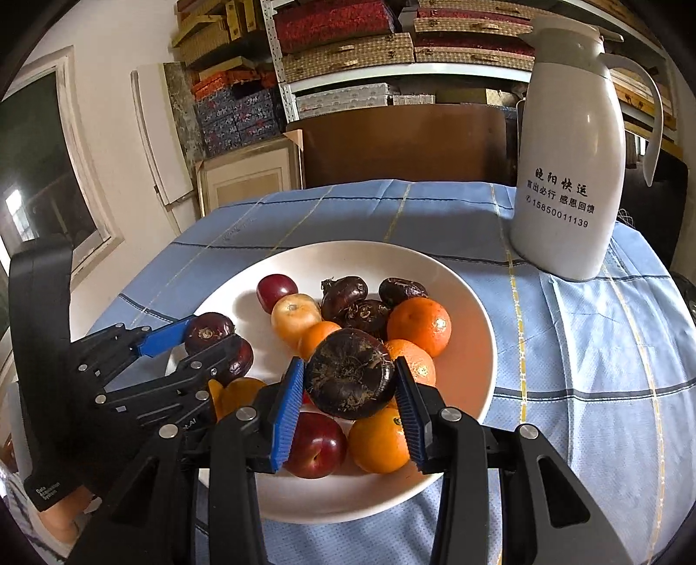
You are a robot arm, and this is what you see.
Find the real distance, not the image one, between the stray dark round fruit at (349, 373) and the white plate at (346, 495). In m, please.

0.077 m

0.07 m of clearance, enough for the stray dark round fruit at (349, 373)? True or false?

True

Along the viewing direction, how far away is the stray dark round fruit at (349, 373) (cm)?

10.9 cm

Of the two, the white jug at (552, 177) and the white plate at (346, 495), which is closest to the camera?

The white plate

